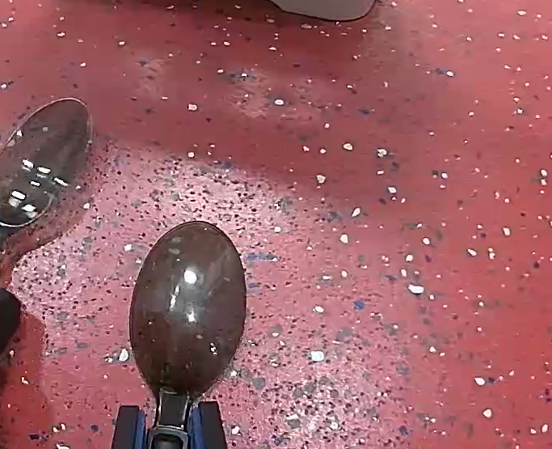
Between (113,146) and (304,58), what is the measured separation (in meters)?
0.083

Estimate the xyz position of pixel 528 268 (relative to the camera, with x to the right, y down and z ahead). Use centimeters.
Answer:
(8.7, 1.1, 15.3)

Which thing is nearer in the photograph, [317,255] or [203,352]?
[203,352]

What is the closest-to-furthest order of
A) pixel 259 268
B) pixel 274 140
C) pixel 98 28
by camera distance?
pixel 259 268 → pixel 274 140 → pixel 98 28

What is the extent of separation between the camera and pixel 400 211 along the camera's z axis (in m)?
0.159

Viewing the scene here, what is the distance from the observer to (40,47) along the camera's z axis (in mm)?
192

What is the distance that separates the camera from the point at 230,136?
0.556 feet

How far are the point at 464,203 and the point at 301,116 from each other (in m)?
0.064

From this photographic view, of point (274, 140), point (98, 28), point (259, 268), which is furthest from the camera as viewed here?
point (98, 28)

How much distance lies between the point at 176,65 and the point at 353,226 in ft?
0.305

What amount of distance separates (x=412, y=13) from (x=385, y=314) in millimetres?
148

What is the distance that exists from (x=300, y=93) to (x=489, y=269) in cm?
9.0

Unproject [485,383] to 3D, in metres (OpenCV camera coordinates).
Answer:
(0.064, 0.043, 0.133)

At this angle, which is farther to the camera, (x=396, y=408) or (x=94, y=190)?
(x=94, y=190)

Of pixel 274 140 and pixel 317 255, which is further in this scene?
pixel 274 140

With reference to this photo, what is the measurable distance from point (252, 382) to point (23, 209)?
86 millimetres

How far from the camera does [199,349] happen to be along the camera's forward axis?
12.4cm

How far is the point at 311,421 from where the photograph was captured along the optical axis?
0.411 ft

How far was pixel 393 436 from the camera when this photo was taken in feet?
0.408

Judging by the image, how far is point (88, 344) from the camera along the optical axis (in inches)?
5.14

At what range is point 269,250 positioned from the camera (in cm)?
14.9

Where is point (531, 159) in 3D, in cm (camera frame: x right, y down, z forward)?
(10.1, -2.8, 17.6)

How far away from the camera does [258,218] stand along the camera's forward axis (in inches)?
6.05
